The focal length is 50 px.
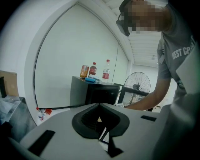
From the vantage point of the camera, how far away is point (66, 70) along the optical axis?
0.57 m

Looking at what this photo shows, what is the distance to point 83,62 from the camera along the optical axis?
719mm

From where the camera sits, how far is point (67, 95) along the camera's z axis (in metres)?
0.63

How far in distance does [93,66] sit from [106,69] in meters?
0.13

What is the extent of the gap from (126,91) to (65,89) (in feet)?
2.57

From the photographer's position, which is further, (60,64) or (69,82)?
(69,82)

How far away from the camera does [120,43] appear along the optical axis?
4.766 ft

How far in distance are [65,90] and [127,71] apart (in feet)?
9.71

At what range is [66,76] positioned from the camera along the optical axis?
0.59 metres

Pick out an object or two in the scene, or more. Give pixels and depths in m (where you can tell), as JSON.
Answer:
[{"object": "clear bottle", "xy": [106, 70]}, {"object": "orange can", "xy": [84, 71], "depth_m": 0.395}, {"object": "dark bottle", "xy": [93, 69], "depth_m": 0.396}]

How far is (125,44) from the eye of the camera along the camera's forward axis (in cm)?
146.1

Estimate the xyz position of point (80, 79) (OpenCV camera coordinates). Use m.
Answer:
(-0.117, -0.002, 0.280)

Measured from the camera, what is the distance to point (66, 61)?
54.4cm

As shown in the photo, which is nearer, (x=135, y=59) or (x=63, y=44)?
(x=63, y=44)

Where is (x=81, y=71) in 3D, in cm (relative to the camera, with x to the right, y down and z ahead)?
(-15.7, -7.2, 39.6)

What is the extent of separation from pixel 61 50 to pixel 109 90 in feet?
2.56

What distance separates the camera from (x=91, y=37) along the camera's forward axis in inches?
27.46

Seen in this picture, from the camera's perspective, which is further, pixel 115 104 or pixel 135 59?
pixel 135 59
